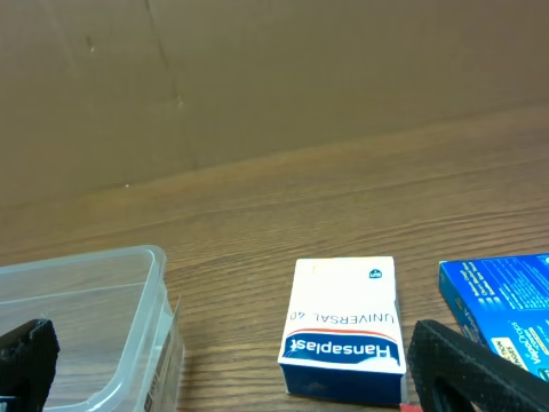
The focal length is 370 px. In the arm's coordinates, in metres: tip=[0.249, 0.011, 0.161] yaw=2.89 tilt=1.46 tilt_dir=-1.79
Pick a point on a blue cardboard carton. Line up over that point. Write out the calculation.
Blue cardboard carton: pixel (522, 301)
Going straight down, the gripper lands: below the image
Offset right in the image ≈ 0.169 m
Offset up in the image ≈ 0.118 m
Image right, in the arm's axes = (cos(yaw), sin(yaw)) = (cos(2.89), sin(2.89)) = (-0.969, 0.249)
Image up, in the arm's axes = (-sin(yaw), cos(yaw)) = (-0.249, -0.969)
Move = offset right * image right + offset up * image up = 0.169 * (-0.969, 0.249) + 0.118 * (-0.249, -0.969) = (-0.193, -0.072) m
Goal = tip + move = (0.249, 0.011) + (-0.193, -0.072) = (0.056, -0.061) m
Length of the move = sqrt((-0.193)^2 + (-0.072)^2) = 0.206 m
Lined up already (within 0.02 m)? 0.206 >= 0.02, so no
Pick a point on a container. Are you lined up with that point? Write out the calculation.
Container: pixel (97, 291)
Going straight down, the gripper lands: below the image
Offset right in the image ≈ -0.137 m
Offset up in the image ≈ 0.160 m
Image right, in the arm's axes = (cos(yaw), sin(yaw)) = (cos(2.89), sin(2.89)) = (-0.969, 0.249)
Image up, in the arm's axes = (-sin(yaw), cos(yaw)) = (-0.249, -0.969)
Move = offset right * image right + offset up * image up = -0.137 * (-0.969, 0.249) + 0.160 * (-0.249, -0.969) = (0.093, -0.189) m
Goal = tip + move = (0.249, 0.011) + (0.093, -0.189) = (0.342, -0.178) m
Length of the move = sqrt(0.093^2 + (-0.189)^2) = 0.211 m
Lined up (within 0.02 m)? 0.211 >= 0.02, so no
